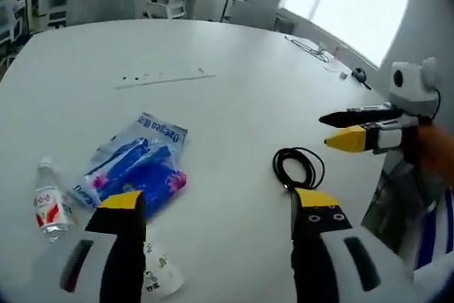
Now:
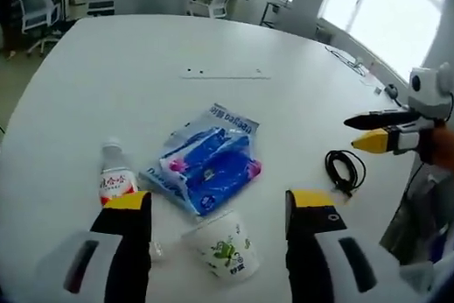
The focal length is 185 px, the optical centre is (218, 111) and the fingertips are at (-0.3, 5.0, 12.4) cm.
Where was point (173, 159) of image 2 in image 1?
[96, 175]
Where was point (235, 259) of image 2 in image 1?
[148, 278]
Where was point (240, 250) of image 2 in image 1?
[152, 269]
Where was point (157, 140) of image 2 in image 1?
[86, 156]
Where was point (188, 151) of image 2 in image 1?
[111, 165]
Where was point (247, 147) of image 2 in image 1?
[170, 158]
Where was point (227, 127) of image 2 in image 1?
[151, 137]
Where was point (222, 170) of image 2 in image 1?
[143, 184]
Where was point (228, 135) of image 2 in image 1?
[150, 146]
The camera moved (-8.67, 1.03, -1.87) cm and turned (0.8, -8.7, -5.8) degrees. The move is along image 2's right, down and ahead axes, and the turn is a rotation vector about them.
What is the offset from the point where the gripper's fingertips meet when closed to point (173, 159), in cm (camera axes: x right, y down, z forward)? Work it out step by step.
Same point in image 1: (96, 175)
Lens distortion: too large to triangulate
Estimated depth ≈ 26.1 cm
Right of the camera ≈ -6.6 cm
Down from the camera ≈ 7.1 cm
Offset = (right, down, depth) - fingertips = (-6.6, 7.1, 26.1) - (-0.3, 5.0, 12.4) = (-6.3, 2.1, 13.7) cm
Between the fingers? no
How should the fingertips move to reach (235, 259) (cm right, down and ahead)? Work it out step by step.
Same point in image 1: (148, 278)
Lens distortion: too large to triangulate
Estimated depth ≈ 14.6 cm
Right of the camera ≈ 1.8 cm
Down from the camera ≈ 15.4 cm
Offset = (right, down, depth) - fingertips = (1.8, 15.4, 14.6) - (-0.3, 5.0, 12.4) = (2.1, 10.4, 2.2) cm
Between the fingers? no
